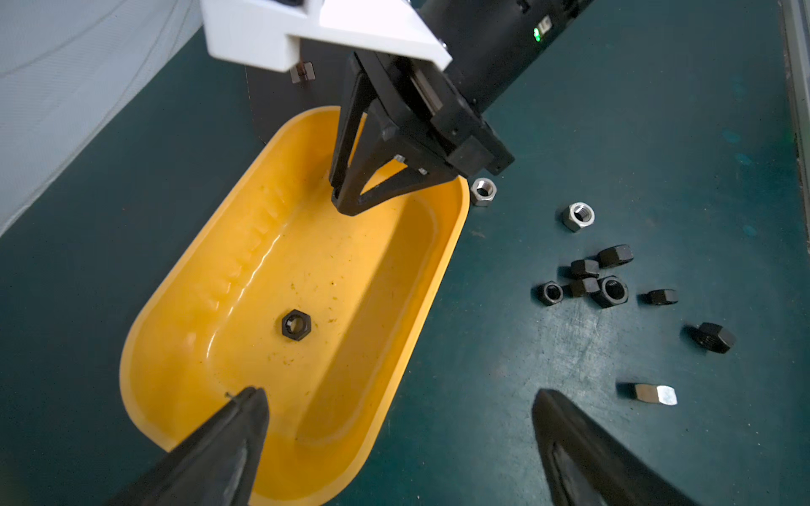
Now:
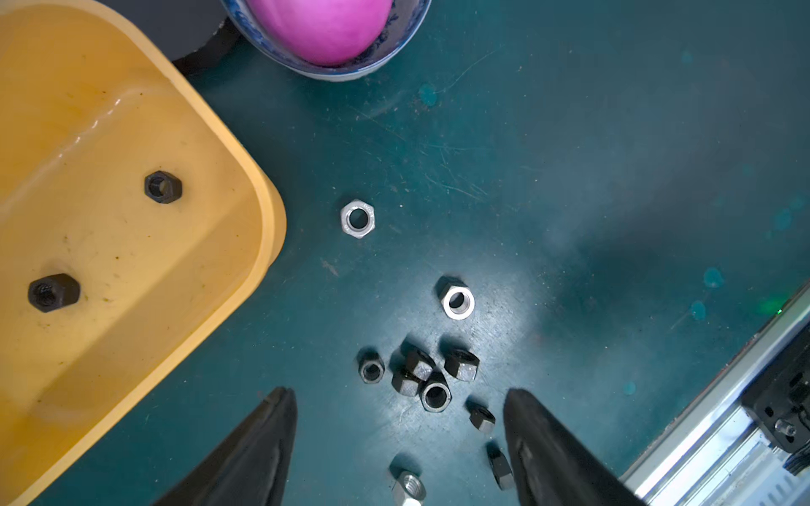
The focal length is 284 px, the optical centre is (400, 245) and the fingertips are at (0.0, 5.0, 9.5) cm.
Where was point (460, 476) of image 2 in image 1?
[684, 369]
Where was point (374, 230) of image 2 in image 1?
[494, 197]
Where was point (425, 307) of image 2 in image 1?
[558, 233]
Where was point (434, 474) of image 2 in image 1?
[660, 376]
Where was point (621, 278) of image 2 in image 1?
[673, 162]
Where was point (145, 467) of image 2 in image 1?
[403, 482]
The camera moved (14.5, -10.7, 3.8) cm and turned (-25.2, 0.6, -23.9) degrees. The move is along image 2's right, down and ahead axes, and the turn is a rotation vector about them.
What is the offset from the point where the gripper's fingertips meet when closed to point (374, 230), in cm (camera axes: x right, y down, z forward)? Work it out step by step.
Match in image 1: (494, 197)
Lens distortion: small
Without the rotation = (494, 197) rotated by (25.2, -0.6, 23.9) degrees = (547, 106)
Disparity in x = 547 - 374 = 173 px
Pixels from centre = 547 - 400 = 147 px
Depth = (focal length * move right - pixels from centre * move ahead) / disparity = (284 * 14.5 - 147 * 3.8) / 173 = (4118 - 558.6) / 173 = 3559.4 / 173 = 20.6 cm
Right of the camera = (x - centre x) * depth / focal length = (374 - 400) * 20.6 / 284 = -1.9 cm
Down from the camera = (y - centre y) * depth / focal length = (230 - 245) * 20.6 / 284 = -1.1 cm
From the fingertips = (right, down, depth) - fingertips = (-1.9, -1.1, 20.6) - (0.0, 5.0, 9.5) = (-1.9, -6.1, 11.1) cm
If I closed now, would that point be between the fingertips? no
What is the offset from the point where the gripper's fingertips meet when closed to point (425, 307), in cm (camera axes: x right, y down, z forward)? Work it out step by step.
Match in image 1: (558, 233)
Lens distortion: small
Without the rotation = (558, 233) rotated by (25.2, -0.6, 23.9) degrees = (582, 175)
Disparity in x = 582 - 425 = 157 px
Pixels from centre = 582 - 400 = 182 px
Depth = (focal length * move right - pixels from centre * move ahead) / disparity = (284 * 14.5 - 182 * 3.8) / 157 = (4118 - 691.6) / 157 = 3426.4 / 157 = 21.8 cm
Right of the camera: about 1.9 cm
Down from the camera: about 4.4 cm
From the fingertips = (right, down, depth) - fingertips = (1.9, 4.4, 21.8) - (0.0, 5.0, 9.5) = (1.9, -0.6, 12.3) cm
If I closed now, would that point be between the fingertips? no
